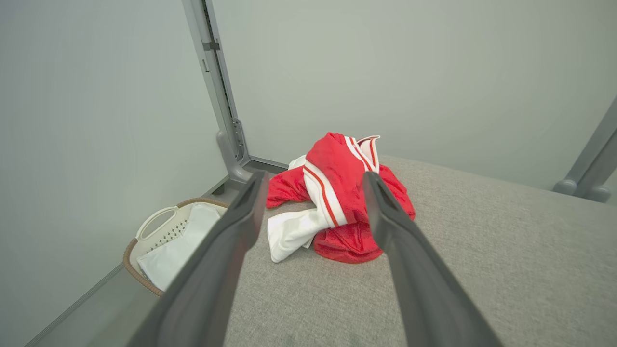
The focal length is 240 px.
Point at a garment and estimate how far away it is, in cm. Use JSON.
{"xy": [322, 177], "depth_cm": 24.9}
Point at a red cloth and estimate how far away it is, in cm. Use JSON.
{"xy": [343, 242], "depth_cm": 22.8}
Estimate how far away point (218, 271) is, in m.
0.06
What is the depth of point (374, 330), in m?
0.18
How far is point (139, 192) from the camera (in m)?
0.56
